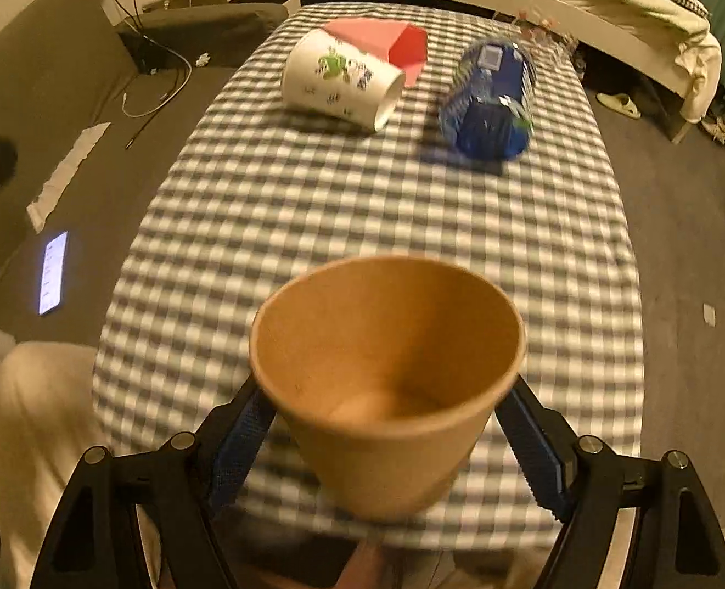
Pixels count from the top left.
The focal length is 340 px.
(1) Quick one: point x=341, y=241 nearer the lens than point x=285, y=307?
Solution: nope
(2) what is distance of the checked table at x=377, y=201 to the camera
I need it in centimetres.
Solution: around 22.8 centimetres
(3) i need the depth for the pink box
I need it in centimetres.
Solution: around 22.1 centimetres
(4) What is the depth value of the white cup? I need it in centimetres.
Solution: around 20.9 centimetres
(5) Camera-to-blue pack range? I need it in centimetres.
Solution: around 18.5 centimetres
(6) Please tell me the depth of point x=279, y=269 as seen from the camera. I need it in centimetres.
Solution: around 21.2 centimetres
